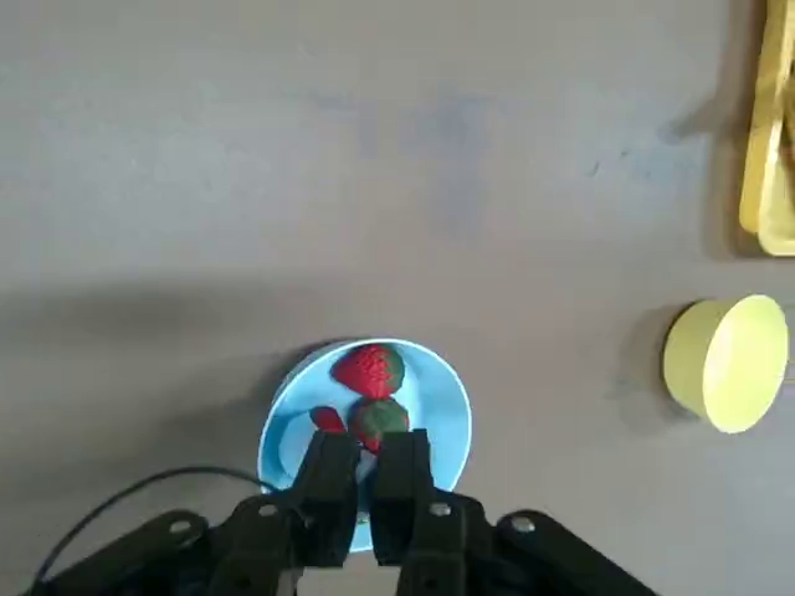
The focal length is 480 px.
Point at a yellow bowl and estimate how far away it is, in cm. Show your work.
Location: (727, 348)
Endpoints: (726, 302), (726, 431)
Size in pixels = 431 − 302 = 129 px
Actual size ≈ 11.1 cm
Depth = focal length × actual size / size in pixels = 480 × 11.1 / 129 = 41.3 cm
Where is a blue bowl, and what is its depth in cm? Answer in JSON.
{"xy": [431, 394], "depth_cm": 29.5}
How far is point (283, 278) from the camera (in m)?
0.269
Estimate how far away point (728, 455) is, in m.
0.490
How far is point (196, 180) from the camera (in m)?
0.243
